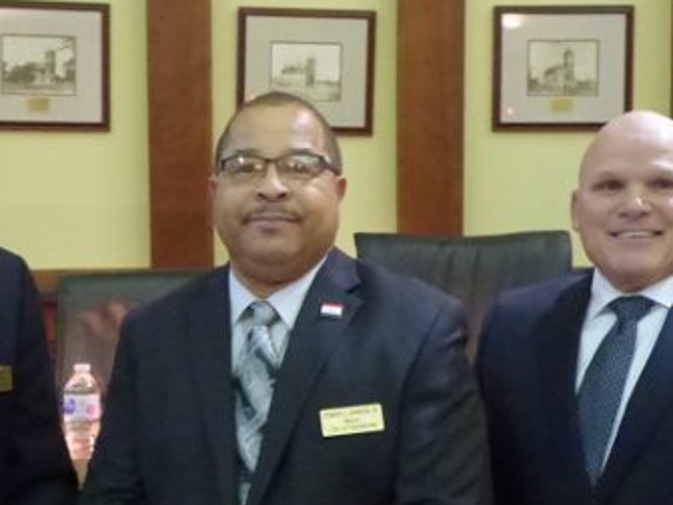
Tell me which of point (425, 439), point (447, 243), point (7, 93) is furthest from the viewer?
point (7, 93)

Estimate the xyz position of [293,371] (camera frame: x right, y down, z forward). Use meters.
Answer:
(-0.06, 0.16, 1.37)

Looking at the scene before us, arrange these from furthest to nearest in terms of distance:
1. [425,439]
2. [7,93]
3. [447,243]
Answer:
[7,93]
[447,243]
[425,439]

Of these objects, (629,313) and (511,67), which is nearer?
(629,313)

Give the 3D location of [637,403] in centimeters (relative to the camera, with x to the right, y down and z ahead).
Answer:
(39, 20, 140)

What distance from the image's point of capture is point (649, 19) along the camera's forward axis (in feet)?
14.0

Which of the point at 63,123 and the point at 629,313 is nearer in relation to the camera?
the point at 629,313

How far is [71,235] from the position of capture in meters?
4.05

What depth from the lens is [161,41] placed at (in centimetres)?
398

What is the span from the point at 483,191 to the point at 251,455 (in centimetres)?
304

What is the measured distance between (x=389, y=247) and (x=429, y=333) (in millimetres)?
1783

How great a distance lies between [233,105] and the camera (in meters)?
4.14

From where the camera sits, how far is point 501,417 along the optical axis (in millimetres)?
1539

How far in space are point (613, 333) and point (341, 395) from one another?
0.41 metres

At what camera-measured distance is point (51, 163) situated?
400 centimetres

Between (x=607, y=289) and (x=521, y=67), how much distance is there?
2837 mm

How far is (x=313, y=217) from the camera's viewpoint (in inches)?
55.4

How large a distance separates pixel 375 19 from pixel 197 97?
2.56ft

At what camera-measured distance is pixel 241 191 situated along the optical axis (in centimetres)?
140

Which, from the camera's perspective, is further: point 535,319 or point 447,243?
point 447,243

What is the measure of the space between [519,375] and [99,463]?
2.01 ft

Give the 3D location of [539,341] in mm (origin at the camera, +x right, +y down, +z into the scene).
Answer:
(292, 129, 1525)

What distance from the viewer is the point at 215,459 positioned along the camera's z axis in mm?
1357
